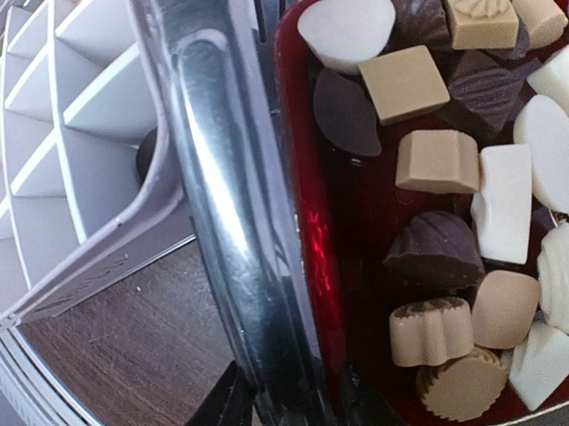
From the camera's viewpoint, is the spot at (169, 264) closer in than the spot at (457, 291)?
no

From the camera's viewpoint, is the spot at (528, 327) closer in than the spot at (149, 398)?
yes

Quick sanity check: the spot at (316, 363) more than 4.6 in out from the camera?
no

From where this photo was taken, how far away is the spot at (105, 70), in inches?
I'd say 2.8 in.

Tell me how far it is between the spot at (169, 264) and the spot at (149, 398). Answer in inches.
approx 3.1 in

